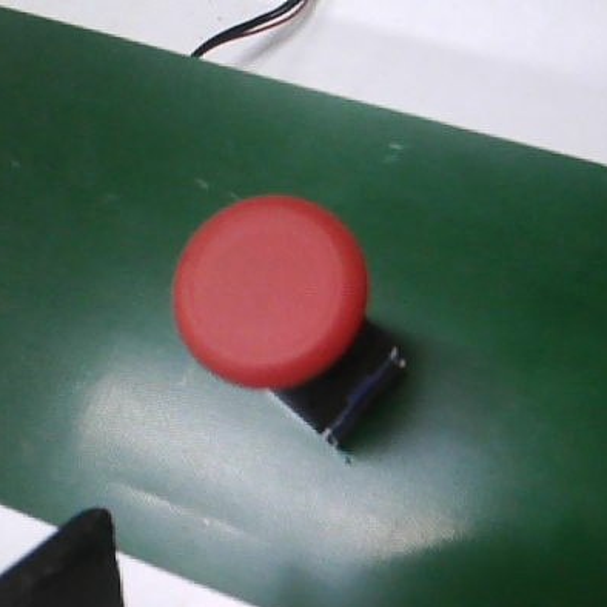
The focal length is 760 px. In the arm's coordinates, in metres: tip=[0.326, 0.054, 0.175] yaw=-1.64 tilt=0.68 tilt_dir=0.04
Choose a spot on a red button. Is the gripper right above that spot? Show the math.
Red button: pixel (268, 291)
Spot straight below the gripper: (408, 576)
Gap right in the picture ~ -0.019 m
Gap up in the picture ~ 0.049 m
Picture right, in the arm's axes = (cos(yaw), sin(yaw)) = (cos(-1.64), sin(-1.64)) = (-0.069, -0.998)
Picture up, in the arm's axes = (-sin(yaw), cos(yaw)) = (0.998, -0.069)
Move = gap right * picture right + gap up * picture up = -0.019 * (-0.069, -0.998) + 0.049 * (0.998, -0.069) = (0.050, 0.016) m
New position = tip + move = (0.326, 0.054) + (0.050, 0.016) = (0.376, 0.070) m
Length of the move = sqrt(0.050**2 + 0.016**2) = 0.052 m
Lined up (within 0.02 m)? 0.052 >= 0.02, so no
